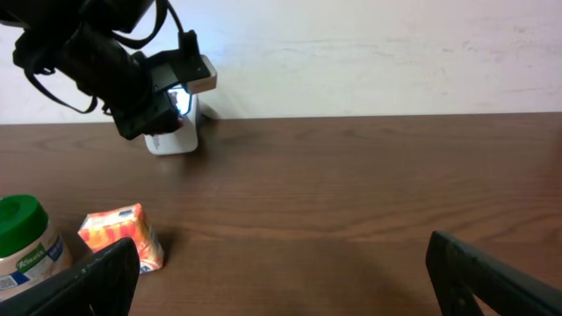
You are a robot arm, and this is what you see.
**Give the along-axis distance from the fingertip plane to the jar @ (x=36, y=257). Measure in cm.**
~12.5cm

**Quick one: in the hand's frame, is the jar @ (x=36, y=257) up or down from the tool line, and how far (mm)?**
122mm down

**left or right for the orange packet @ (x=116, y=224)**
left

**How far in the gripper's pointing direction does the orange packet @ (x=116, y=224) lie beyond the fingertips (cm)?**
~13.3cm

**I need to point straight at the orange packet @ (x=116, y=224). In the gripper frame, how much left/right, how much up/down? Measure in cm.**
14.6cm to the left, 8.9cm down

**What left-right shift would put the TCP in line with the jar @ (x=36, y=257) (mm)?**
225mm to the left

